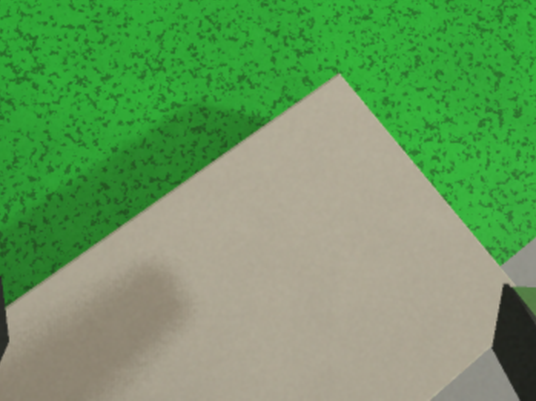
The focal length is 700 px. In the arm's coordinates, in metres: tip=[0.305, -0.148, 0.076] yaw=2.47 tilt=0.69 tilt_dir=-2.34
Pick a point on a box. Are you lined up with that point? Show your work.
Box: pixel (268, 280)
Going straight down, the gripper lands at: (219, 326)
Offset right in the picture ≈ 0.014 m
Offset up in the picture ≈ 0.013 m
Picture right, in the arm's axes = (cos(yaw), sin(yaw)) = (cos(2.47), sin(2.47)) = (-0.783, 0.622)
Picture up, in the arm's axes = (-sin(yaw), cos(yaw)) = (-0.622, -0.783)
Move = offset right × picture right + offset up × picture up = 0.014 × (-0.783, 0.622) + 0.013 × (-0.622, -0.783) = (-0.019, -0.001) m
New position = tip + move = (0.305, -0.148) + (-0.019, -0.001) = (0.286, -0.149) m
Distance to move = √((-0.019)² + (-0.001)²) = 0.019 m
Lined up (within 0.02 m)? 0.019 < 0.02, so yes
